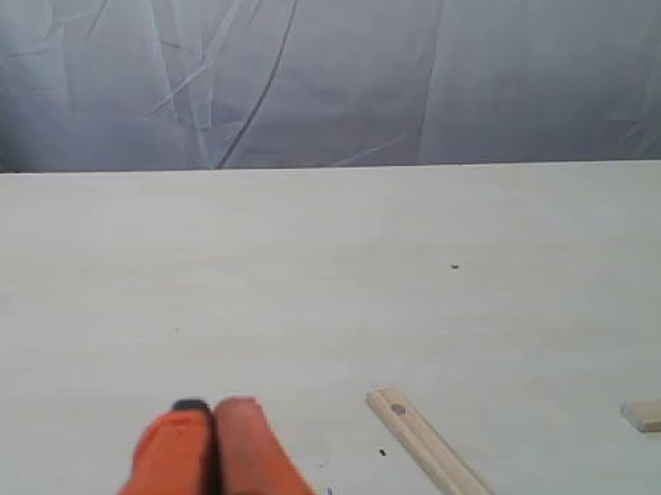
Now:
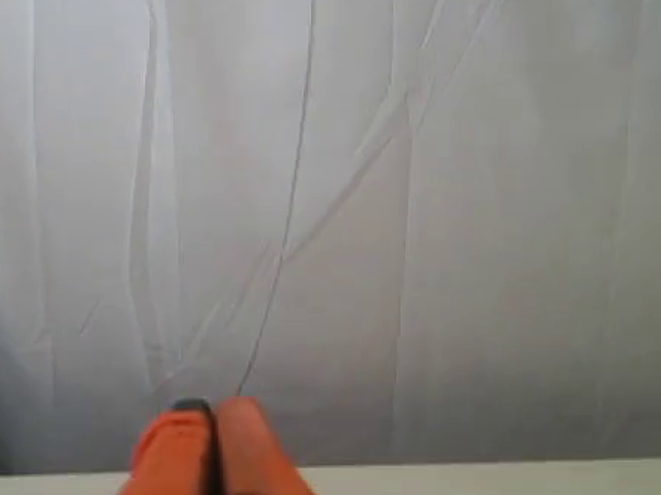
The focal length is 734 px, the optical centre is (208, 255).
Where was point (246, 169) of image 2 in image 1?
out of view
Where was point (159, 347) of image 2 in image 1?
[178, 45]
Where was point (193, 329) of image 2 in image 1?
[214, 24]
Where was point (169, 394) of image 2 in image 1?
[190, 98]
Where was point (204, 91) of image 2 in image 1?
out of view
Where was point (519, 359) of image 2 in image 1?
[568, 55]
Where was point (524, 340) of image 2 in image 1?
[576, 32]
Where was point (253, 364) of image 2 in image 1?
[279, 63]
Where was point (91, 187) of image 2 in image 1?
out of view
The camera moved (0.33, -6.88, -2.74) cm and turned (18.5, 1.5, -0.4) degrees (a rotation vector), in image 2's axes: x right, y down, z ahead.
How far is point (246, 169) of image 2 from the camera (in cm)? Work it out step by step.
Match in image 1: out of view, so can't triangulate
Depth ≈ 79.6 cm
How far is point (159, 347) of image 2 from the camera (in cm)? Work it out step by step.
Match in image 1: (178, 45)
Lens distortion: small
Corrected for the turn = (178, 45) rotated by (-18.5, -1.5, 0.4) degrees = (161, 287)
Parallax in y = 287 − 347 = -60 px
Pixels from centre = 287 − 255 = 32 px
Depth = (focal length × move down − pixels from centre × move ahead) ÷ parallax = (734 × (-6.88) − 32 × (-2.74)) ÷ (-60) = (-5049.92 − (-87.68)) ÷ (-60) = -4962.24 ÷ (-60) = 82.7 cm
